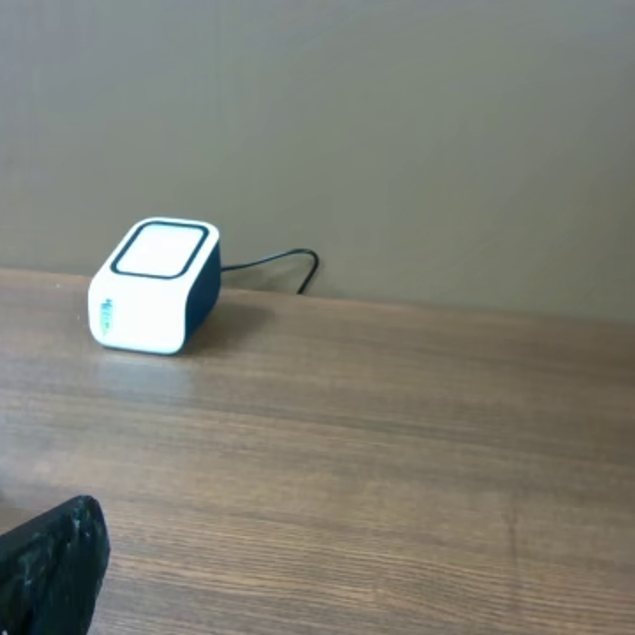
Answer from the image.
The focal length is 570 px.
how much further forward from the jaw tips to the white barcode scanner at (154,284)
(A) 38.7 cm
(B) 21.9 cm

A

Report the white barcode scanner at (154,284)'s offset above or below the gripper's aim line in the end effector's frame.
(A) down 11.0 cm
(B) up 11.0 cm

A

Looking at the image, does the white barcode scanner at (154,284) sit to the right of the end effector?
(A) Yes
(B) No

B

